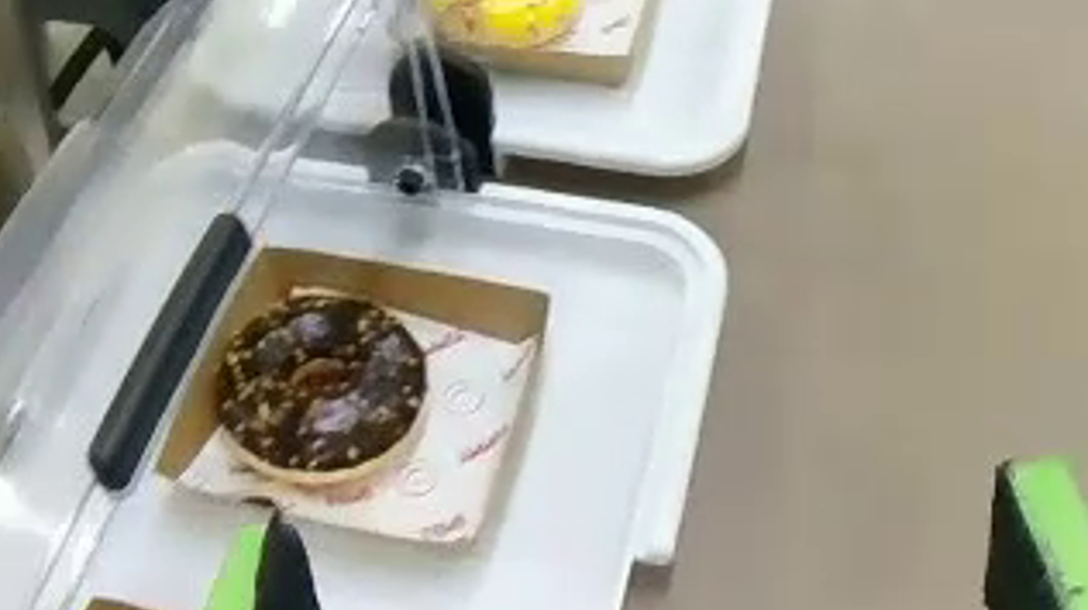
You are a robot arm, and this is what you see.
**Would the chocolate donut make it through a 21 cm-wide passage?**
yes

**please estimate depth for the chocolate donut
Measure in centimetres. Just the number.**
52.1

